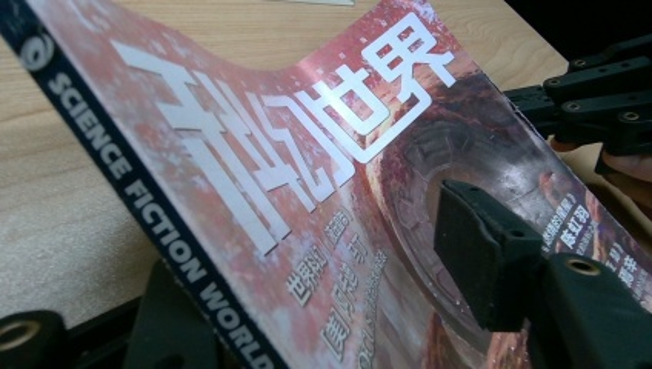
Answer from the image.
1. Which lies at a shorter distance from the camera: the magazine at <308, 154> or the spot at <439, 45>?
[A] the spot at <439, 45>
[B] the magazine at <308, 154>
[B]
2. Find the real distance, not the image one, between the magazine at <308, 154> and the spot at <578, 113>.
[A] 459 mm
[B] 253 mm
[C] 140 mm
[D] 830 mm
[C]
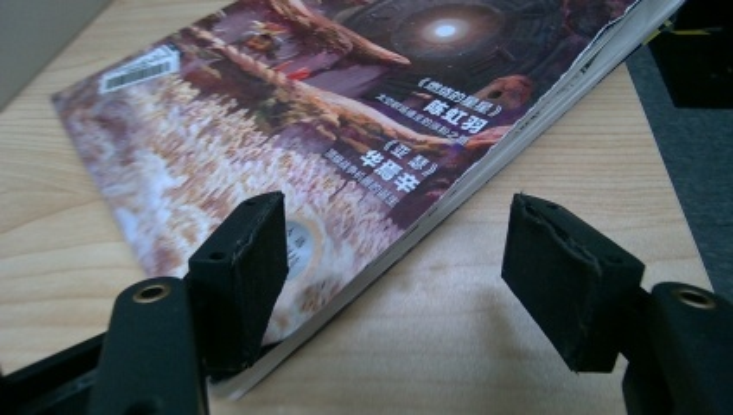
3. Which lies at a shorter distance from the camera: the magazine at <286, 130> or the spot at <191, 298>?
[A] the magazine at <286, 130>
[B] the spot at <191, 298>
[B]
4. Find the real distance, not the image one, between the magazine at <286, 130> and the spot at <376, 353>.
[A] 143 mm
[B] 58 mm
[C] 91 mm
[C]
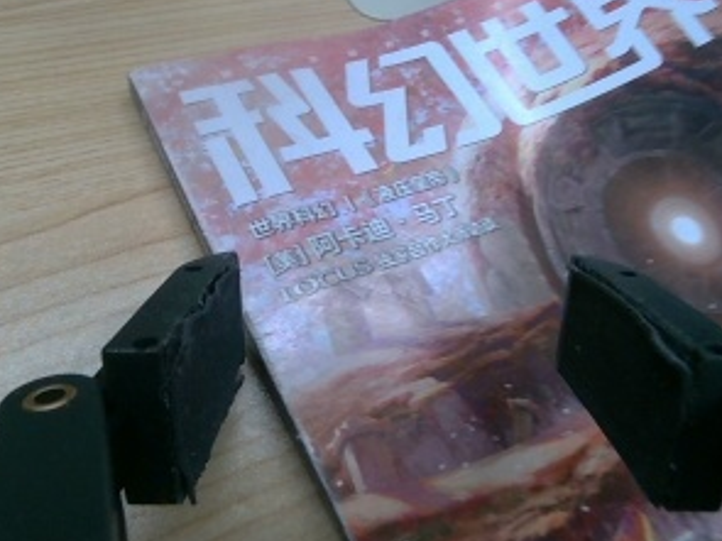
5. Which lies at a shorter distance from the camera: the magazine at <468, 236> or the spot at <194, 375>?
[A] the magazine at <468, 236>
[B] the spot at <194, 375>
[B]
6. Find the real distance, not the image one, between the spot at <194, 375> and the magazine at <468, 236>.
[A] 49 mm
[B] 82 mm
[B]
